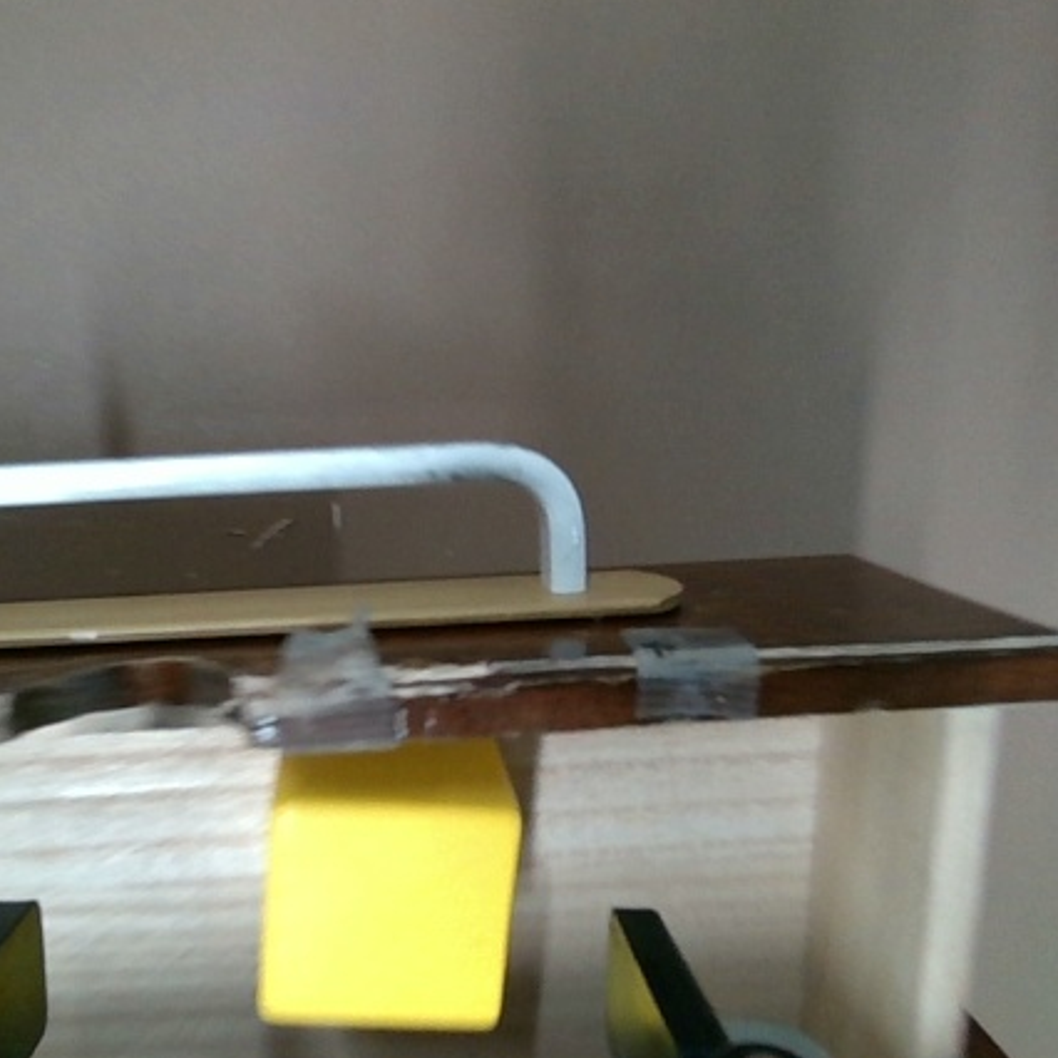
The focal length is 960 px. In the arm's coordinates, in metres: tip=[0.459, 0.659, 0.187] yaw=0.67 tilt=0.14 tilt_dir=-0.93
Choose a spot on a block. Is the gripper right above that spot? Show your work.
Block: at (386, 882)
Going straight down, the gripper lands at: (340, 878)
Error right in the picture ≈ 0.009 m
Error up in the picture ≈ -0.001 m
Picture right, in the arm's axes = (cos(yaw), sin(yaw)) = (cos(0.67), sin(0.67)) = (0.784, 0.621)
Picture up, in the arm's axes = (-sin(yaw), cos(yaw)) = (-0.621, 0.784)
Move = error right × picture right + error up × picture up = 0.009 × (0.784, 0.621) + (-0.001) × (-0.621, 0.784) = (0.008, 0.005) m
Target = tip + move = (0.459, 0.659) + (0.008, 0.005) = (0.467, 0.664) m
Distance to move = √(0.008² + 0.005²) = 0.009 m
Lined up (within 0.02 m)? 0.009 < 0.02, so yes
